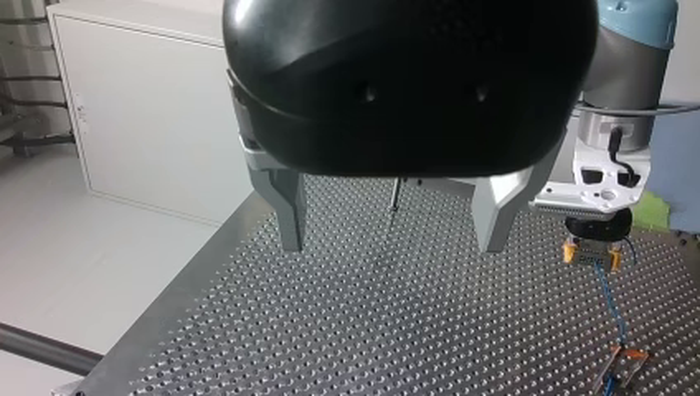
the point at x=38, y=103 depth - 216 centimetres
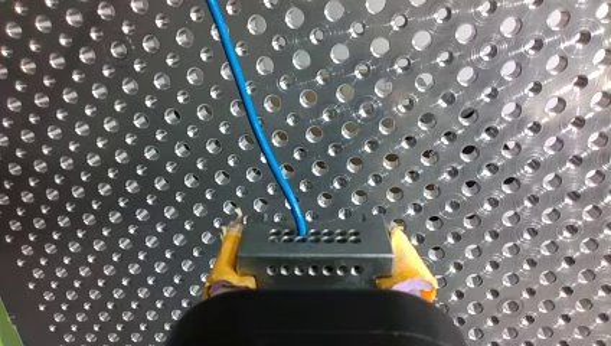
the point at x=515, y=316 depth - 26 centimetres
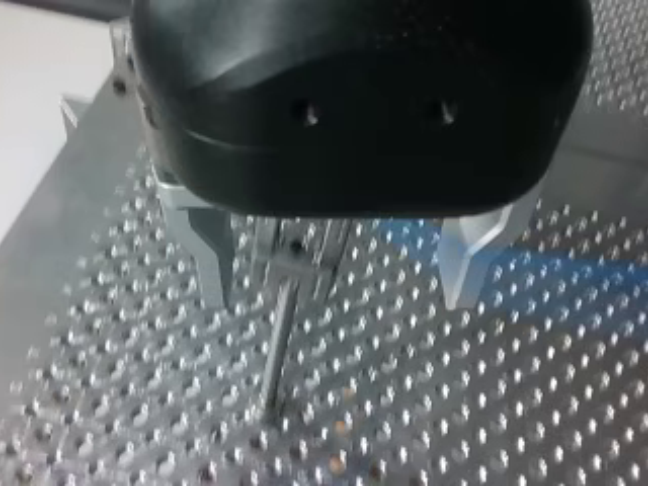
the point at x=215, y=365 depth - 32 centimetres
